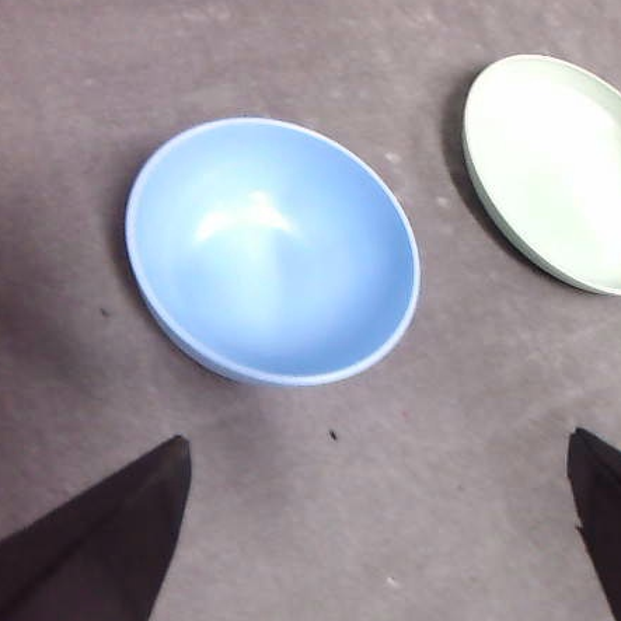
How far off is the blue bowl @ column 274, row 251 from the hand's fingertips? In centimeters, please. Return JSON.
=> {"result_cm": 23.4}
